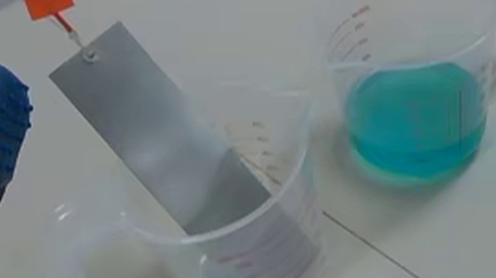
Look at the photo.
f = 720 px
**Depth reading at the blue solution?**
368 mm, roughly.

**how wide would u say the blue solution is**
Roughly 73 mm.

